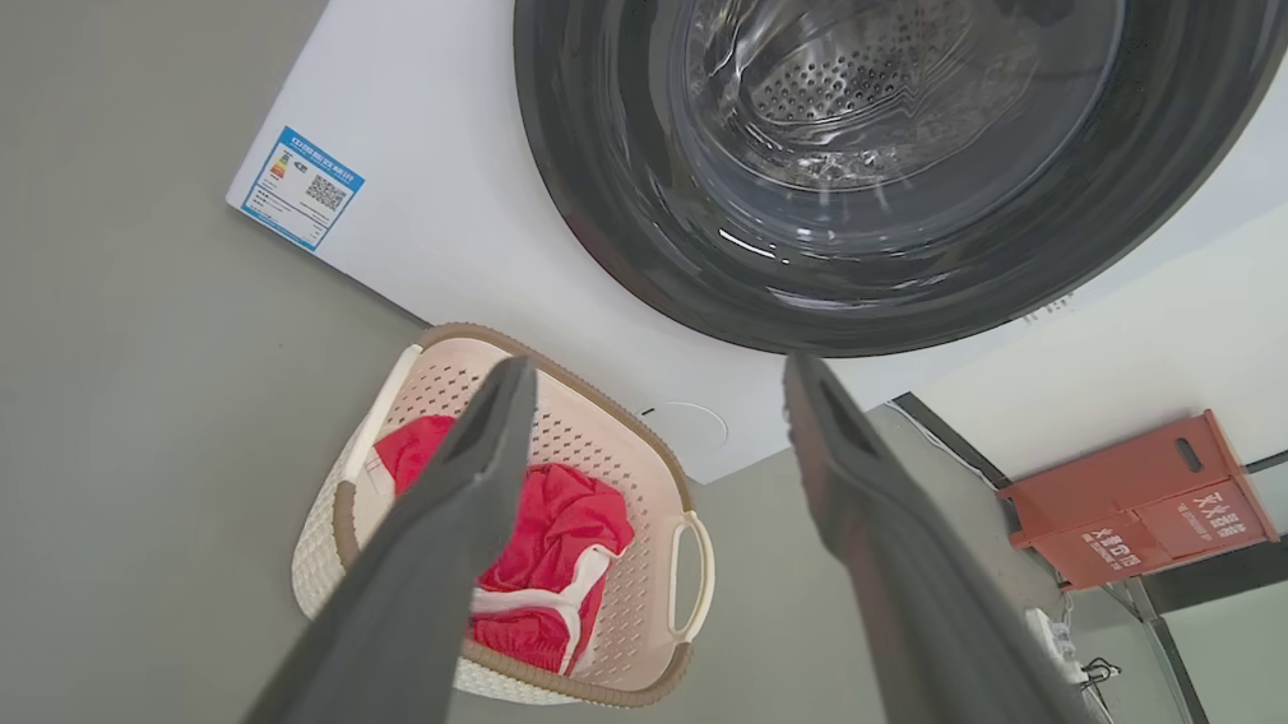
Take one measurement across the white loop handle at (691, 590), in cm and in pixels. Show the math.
Real span ≈ 11.4 cm
Edge pixels: (691, 510), (691, 640)
Span in the image = 640 - 510 = 130 px
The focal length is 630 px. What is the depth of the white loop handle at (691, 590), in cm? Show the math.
Distance = focal length × real span / span in the image = 630 × 11.4 / 130 = 55.2 cm
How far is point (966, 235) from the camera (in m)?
0.528
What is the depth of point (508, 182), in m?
0.521
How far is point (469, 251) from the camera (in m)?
0.580
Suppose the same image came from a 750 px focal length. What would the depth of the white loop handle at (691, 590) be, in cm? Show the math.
Distance = focal length × real span / span in the image = 750 × 11.4 / 130 = 65.8 cm
